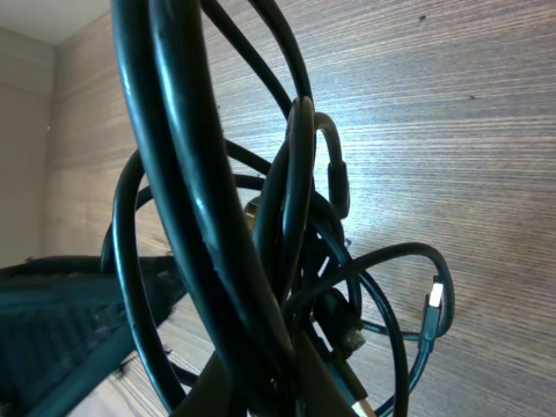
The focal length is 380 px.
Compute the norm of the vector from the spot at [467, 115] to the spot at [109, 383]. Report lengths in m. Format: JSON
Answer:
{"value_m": 0.617}
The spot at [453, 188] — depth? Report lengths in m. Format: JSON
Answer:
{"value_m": 0.255}
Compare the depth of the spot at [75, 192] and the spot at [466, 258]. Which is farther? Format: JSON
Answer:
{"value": "spot at [75, 192]"}
